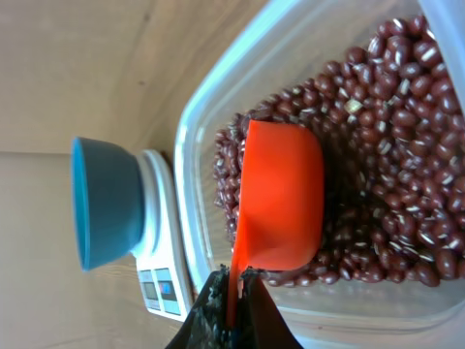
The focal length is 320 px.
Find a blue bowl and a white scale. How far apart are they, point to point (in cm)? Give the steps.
Blue bowl: pixel (108, 203), depth ≈ 33.3 cm
White scale: pixel (158, 252), depth ≈ 38.3 cm
Offset in the image plane ≈ 7.6 cm
Depth offset = 38.3 − 33.3 = 5.0 cm
Total distance = √(offset in the image plane² + depth offset²) = √(7.6² + 5.0²) = 9.1 cm
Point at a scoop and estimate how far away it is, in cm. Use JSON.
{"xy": [282, 175], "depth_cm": 11.1}
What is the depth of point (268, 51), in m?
0.124
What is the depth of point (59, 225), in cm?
106.4
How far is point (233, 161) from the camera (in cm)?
16.8
